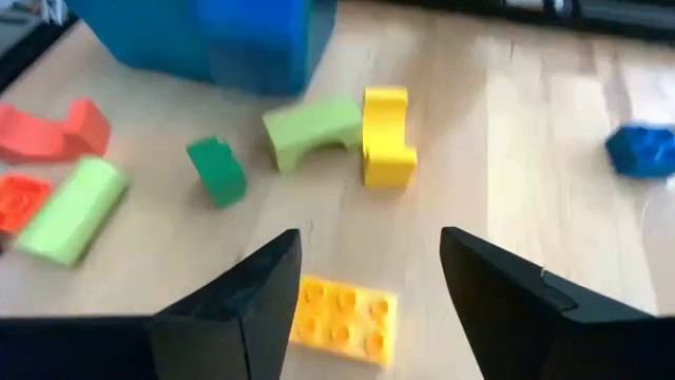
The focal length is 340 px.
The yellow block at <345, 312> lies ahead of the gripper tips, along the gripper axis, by 0.038 meters.
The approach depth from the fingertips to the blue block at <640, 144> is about 0.126 meters.
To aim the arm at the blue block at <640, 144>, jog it 0.191 meters right and 0.005 meters up.
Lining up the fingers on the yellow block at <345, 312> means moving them 0.007 meters left and 0.058 meters down.
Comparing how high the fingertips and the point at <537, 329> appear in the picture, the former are higher.
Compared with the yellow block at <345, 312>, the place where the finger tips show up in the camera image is higher.
